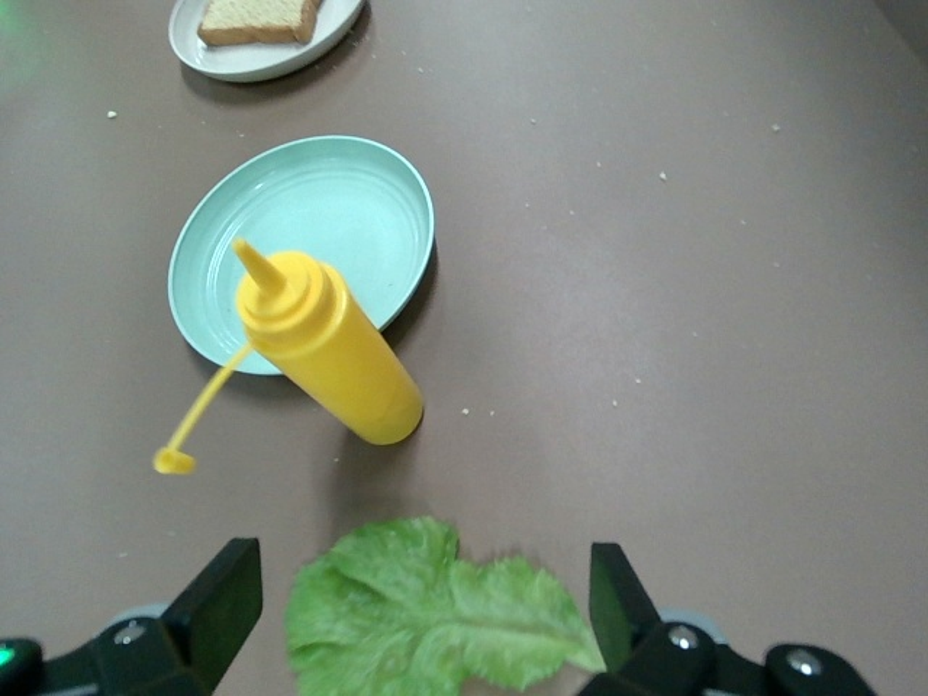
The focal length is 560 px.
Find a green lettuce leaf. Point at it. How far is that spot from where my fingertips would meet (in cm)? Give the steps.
Where the fingertips would meet: at (430, 554), depth ≈ 16.4 cm
Green lettuce leaf: at (392, 616), depth ≈ 29.7 cm
Forward = object depth − fingertip depth = 29.7 − 16.4 = 13.3 cm
Right of the fingertips ≈ -2.9 cm
Down from the fingertips ≈ 8.2 cm
Distance = √(forward² + right² + down²) = √(13.3² + (-2.9)² + 8.2²) = 15.9 cm
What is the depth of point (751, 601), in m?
0.280
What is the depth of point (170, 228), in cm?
46.2
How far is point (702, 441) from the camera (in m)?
0.317
